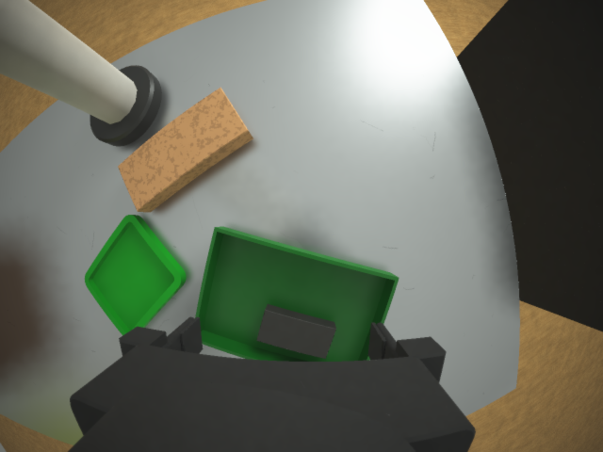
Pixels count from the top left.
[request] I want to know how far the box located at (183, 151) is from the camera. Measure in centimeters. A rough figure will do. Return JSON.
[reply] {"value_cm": 21}
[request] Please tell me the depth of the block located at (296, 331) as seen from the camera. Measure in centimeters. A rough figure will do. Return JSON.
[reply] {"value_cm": 21}
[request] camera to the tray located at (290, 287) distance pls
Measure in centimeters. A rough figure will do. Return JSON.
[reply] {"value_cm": 23}
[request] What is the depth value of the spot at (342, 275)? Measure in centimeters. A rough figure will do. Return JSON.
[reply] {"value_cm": 23}
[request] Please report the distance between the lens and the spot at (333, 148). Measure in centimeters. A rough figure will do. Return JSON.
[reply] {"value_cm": 23}
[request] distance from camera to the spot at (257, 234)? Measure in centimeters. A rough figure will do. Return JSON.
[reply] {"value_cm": 23}
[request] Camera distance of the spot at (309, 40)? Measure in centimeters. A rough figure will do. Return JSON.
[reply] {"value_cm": 23}
